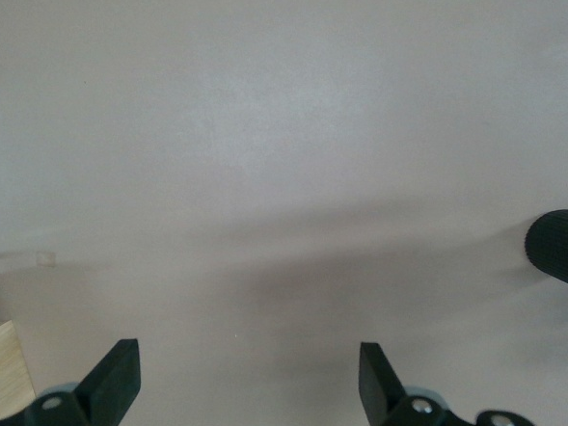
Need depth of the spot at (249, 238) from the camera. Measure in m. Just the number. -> 0.534
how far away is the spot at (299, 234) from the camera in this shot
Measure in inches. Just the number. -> 21.0
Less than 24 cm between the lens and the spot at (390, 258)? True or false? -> False.
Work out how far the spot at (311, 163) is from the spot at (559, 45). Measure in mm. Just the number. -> 357
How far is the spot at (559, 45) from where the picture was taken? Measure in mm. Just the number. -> 491
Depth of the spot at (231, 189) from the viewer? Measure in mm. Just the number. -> 523
